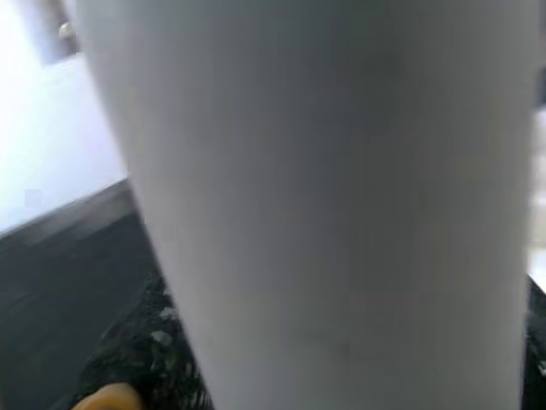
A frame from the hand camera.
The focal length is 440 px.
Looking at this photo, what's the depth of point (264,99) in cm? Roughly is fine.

5 centimeters.

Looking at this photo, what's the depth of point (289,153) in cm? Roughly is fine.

5 centimeters.

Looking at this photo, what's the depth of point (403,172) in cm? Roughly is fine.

5 centimeters.

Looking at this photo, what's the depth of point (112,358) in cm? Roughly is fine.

6 centimeters.

